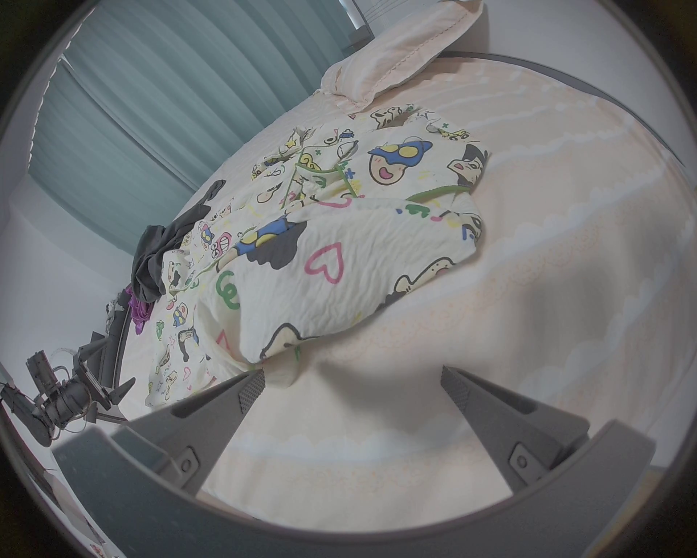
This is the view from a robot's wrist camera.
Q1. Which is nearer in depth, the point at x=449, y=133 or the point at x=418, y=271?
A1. The point at x=418, y=271.

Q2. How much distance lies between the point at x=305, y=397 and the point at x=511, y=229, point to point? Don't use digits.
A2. Seventeen centimetres.

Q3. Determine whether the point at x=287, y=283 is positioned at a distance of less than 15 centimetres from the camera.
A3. Yes.

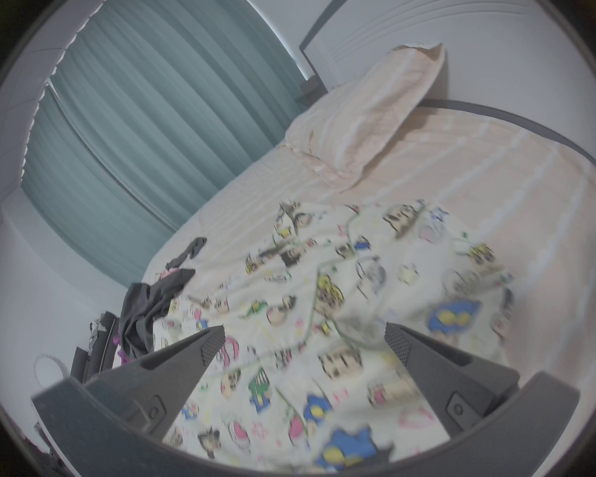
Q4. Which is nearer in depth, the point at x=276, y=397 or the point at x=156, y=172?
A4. The point at x=276, y=397.

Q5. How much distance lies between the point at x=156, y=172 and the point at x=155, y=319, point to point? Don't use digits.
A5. One hundred forty centimetres.

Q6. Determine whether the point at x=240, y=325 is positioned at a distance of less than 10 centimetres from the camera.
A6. No.

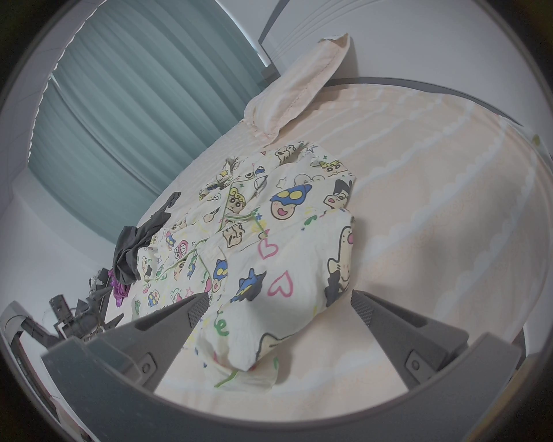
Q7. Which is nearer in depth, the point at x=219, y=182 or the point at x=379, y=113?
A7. The point at x=379, y=113.

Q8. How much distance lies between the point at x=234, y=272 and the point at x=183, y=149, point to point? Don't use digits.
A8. One hundred sixty-four centimetres.

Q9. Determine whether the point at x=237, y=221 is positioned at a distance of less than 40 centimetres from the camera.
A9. Yes.

